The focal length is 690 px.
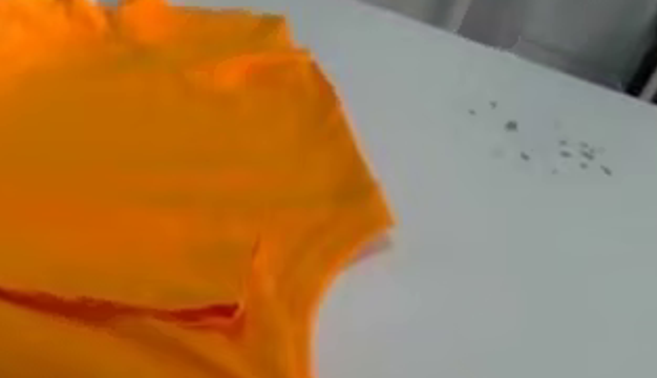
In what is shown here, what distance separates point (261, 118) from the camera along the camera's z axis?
416mm

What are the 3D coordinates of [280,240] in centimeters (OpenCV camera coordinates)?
(-2.4, 2.5, 33.1)

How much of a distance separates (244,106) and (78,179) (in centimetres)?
12.6

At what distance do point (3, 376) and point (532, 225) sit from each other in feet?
0.980

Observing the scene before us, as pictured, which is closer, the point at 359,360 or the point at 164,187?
the point at 359,360

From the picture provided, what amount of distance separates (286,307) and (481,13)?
5.442ft

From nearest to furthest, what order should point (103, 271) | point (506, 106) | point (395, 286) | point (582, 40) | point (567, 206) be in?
point (103, 271) < point (395, 286) < point (567, 206) < point (506, 106) < point (582, 40)

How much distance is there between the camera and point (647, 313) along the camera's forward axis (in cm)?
37.1

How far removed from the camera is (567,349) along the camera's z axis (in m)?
0.327

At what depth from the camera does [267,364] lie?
10.45 inches

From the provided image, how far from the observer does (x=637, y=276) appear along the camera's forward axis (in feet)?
1.304

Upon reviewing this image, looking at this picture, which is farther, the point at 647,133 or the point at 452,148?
the point at 647,133

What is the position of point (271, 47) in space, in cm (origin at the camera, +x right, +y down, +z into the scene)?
(-4.0, -9.5, 48.0)

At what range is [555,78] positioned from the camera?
0.626m

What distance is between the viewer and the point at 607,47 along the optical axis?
73.90 inches

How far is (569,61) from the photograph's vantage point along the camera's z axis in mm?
1911

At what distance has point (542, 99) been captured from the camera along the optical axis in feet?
1.891

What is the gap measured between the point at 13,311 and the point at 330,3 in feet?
1.458

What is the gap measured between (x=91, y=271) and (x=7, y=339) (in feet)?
0.158

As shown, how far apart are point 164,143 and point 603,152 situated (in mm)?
324

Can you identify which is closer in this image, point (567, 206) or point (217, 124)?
point (217, 124)

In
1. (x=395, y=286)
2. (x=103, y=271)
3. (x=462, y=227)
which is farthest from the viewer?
(x=462, y=227)

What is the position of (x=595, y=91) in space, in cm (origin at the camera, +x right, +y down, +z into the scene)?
(22.6, -8.1, 62.5)
